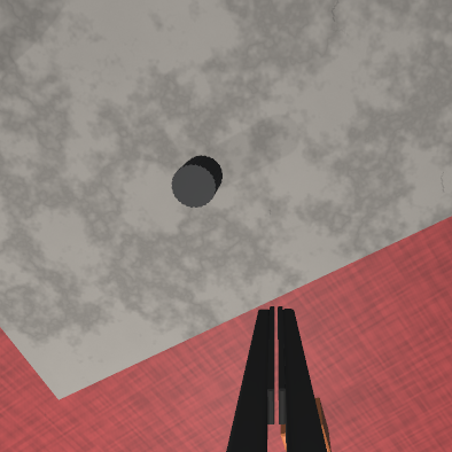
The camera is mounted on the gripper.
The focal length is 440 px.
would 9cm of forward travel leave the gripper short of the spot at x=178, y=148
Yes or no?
yes
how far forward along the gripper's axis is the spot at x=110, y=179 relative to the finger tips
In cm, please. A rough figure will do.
~13cm
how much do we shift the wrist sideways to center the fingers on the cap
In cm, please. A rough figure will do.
left: 4cm
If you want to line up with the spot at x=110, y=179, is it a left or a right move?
left
